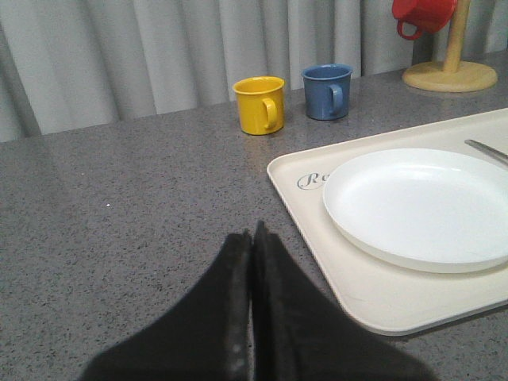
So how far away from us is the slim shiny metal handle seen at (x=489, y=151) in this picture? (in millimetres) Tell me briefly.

Roughly 470mm from the viewpoint.

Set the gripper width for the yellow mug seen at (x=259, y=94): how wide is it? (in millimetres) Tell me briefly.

Best guess: 67mm.

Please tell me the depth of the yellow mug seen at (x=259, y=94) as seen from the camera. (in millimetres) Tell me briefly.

Estimated at 554mm.

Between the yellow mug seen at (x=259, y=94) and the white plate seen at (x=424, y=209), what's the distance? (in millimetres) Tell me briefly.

~276mm

